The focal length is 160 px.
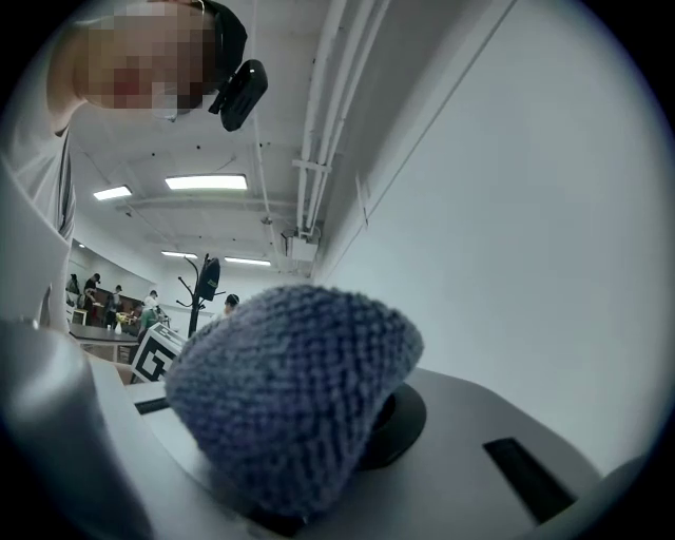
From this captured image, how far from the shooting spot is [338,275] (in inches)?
81.75

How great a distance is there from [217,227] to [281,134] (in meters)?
2.768

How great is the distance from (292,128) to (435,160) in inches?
81.27

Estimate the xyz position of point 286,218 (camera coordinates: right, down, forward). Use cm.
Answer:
(-98.4, -101.5, 292.7)

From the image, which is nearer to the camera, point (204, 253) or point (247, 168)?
point (247, 168)

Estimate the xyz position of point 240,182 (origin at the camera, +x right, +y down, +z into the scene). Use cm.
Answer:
(-112.9, -103.8, 156.6)

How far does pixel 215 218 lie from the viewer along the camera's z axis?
300.2cm

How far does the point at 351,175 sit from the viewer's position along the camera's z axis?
180.1cm

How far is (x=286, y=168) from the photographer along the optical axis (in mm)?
2246

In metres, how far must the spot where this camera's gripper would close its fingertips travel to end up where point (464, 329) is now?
0.526

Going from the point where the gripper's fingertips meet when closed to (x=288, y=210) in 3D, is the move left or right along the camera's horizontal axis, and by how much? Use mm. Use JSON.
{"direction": "left", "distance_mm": 945}

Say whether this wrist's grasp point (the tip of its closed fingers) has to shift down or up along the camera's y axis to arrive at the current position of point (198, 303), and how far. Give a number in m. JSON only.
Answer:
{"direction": "down", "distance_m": 0.165}

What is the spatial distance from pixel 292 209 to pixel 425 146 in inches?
109.23

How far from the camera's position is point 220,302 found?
14.160 ft

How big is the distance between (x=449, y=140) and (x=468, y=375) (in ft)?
2.788

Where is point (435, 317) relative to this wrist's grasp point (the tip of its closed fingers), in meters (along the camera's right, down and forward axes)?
(0.381, 0.126, 0.432)

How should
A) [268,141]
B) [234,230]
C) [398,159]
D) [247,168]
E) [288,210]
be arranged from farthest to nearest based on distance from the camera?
1. [234,230]
2. [288,210]
3. [247,168]
4. [268,141]
5. [398,159]

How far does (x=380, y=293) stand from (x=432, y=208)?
58.6 cm

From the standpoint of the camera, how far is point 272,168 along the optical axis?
2.218m

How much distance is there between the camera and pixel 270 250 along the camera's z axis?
4.300 meters

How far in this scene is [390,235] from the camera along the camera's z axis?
0.911 metres

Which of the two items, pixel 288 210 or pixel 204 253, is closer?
pixel 288 210

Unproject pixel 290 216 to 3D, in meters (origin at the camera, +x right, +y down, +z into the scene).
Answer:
(-0.892, -1.044, 2.899)

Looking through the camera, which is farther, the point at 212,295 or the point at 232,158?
the point at 232,158

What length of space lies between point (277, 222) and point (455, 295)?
10.700 ft

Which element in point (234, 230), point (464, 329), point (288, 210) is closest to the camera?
point (464, 329)

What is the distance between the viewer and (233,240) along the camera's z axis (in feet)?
12.730
